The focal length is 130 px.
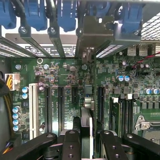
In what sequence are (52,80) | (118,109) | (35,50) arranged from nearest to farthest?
1. (35,50)
2. (118,109)
3. (52,80)

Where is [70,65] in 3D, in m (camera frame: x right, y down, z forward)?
(-0.015, -0.023, 0.203)

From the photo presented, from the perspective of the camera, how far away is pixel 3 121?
184 millimetres

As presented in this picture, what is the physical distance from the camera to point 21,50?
14.2 cm

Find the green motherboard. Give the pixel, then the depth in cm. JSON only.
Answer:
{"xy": [57, 80], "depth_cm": 20.2}

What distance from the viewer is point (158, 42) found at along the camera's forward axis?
17.5 cm

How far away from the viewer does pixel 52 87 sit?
0.663 feet

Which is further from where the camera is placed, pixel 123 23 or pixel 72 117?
pixel 72 117

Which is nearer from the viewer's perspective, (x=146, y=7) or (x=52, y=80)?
(x=146, y=7)

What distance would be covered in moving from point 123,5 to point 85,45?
0.160 ft

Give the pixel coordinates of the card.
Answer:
(87, 113)

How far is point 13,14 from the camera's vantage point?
0.08 m

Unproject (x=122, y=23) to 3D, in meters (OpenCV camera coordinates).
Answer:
(0.028, -0.038, 0.088)

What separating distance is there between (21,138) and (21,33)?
0.17 m

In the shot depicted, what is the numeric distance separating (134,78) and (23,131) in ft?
0.63

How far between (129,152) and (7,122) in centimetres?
17.7

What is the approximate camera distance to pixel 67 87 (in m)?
0.20

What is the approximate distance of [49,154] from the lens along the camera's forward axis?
9.1 centimetres

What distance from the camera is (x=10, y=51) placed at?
14.7 cm
